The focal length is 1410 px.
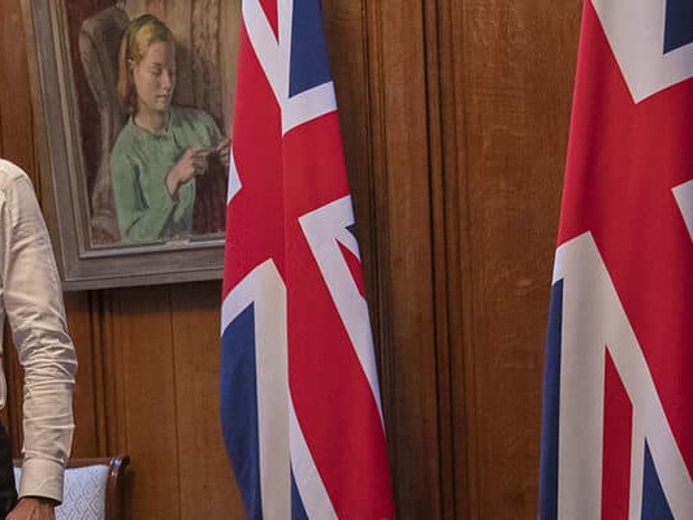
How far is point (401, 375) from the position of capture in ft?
10.6

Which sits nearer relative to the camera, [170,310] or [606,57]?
[606,57]

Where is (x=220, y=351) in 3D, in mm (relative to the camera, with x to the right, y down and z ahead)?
(-297, 216, 3299)

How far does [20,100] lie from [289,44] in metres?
0.89

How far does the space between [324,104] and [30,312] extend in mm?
1026

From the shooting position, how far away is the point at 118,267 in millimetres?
3442

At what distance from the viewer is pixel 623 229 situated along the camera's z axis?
2750mm

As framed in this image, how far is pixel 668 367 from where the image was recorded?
268 centimetres

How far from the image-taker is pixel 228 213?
10.1 ft

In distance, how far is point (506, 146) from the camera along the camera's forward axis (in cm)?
309

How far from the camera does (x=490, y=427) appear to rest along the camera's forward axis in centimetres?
314

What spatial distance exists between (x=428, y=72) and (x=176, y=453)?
1132mm

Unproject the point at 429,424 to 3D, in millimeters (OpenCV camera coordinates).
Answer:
(187, 372, 3191)

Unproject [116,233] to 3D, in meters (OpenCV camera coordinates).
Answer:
(-0.57, -0.07, 3.46)

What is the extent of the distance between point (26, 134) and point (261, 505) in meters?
1.19

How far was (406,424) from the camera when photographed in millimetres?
3218

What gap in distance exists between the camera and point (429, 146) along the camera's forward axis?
3161 millimetres

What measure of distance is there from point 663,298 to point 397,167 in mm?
750

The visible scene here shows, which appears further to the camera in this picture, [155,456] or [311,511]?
[155,456]

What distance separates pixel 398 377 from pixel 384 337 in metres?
0.10
